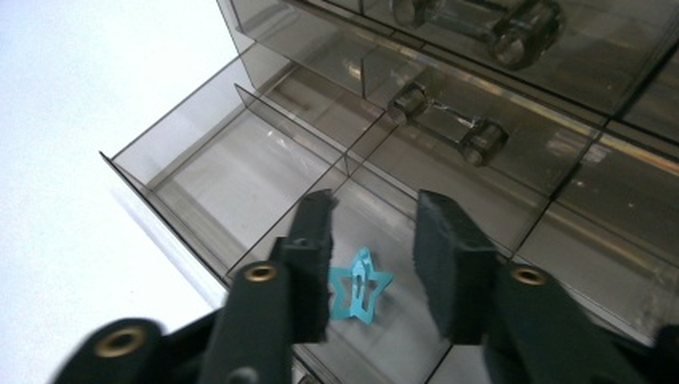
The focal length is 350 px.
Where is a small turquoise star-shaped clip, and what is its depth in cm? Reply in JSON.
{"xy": [361, 274], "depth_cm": 13.2}
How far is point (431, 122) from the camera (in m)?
0.105
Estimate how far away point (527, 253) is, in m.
0.130
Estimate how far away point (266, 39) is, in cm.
15.2
